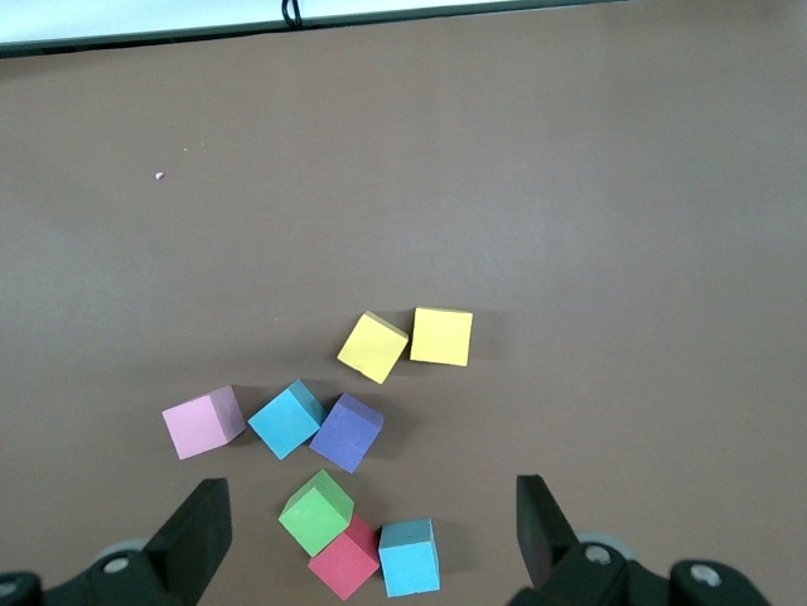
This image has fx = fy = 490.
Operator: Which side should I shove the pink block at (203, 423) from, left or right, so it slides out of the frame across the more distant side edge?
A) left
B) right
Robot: A) left
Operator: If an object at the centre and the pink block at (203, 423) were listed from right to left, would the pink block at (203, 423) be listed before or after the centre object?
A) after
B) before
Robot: A) after
